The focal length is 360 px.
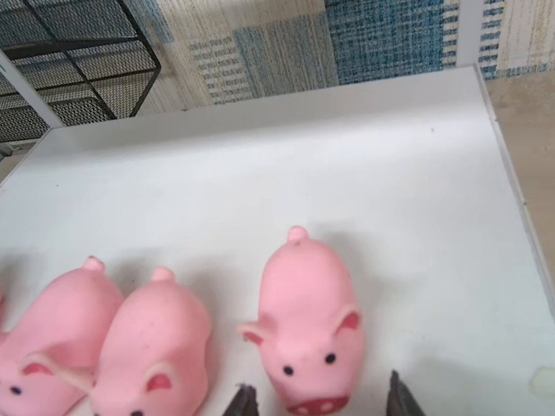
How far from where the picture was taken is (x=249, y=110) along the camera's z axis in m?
0.22

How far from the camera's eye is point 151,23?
19.87 inches

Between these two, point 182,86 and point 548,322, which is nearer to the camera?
point 548,322

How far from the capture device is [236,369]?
12.0 centimetres

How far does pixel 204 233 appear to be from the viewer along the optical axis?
16.5 cm

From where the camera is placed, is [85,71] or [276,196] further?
[85,71]

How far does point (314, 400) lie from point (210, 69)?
51.0 cm

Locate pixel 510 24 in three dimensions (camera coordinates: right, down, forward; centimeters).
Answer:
(28.6, -21.1, 40.4)

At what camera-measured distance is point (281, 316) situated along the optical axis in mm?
96

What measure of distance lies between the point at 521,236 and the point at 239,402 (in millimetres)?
102

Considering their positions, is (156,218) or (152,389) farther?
(156,218)

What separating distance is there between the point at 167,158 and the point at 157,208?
0.123 ft

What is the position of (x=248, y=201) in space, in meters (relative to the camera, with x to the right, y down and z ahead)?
(-0.012, -0.003, 0.169)

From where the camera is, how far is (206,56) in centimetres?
52.1

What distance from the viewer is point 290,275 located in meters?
0.10

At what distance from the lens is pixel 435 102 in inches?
6.81

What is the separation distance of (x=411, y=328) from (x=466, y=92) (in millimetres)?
122

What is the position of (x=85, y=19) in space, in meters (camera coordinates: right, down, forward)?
(-0.248, -0.233, 0.506)

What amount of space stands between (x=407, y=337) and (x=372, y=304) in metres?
0.01

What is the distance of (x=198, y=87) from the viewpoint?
0.56m

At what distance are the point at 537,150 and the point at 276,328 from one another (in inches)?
14.33

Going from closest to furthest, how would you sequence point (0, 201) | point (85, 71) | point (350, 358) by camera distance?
point (350, 358) < point (0, 201) < point (85, 71)

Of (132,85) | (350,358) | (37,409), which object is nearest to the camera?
(350,358)
